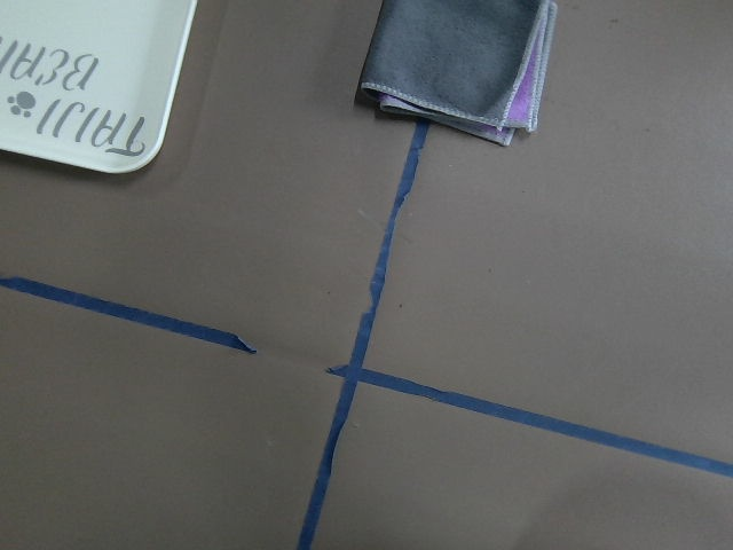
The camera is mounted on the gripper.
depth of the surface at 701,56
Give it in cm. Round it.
Around 43 centimetres.

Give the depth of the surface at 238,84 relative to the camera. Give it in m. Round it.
Around 0.40 metres.

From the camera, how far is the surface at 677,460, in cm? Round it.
The surface at 677,460 sits about 41 centimetres away.

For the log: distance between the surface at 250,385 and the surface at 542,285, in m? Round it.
Roughly 0.23 metres in a straight line.

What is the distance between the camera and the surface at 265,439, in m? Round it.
Its depth is about 0.39 metres.

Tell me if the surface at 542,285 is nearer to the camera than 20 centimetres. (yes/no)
no

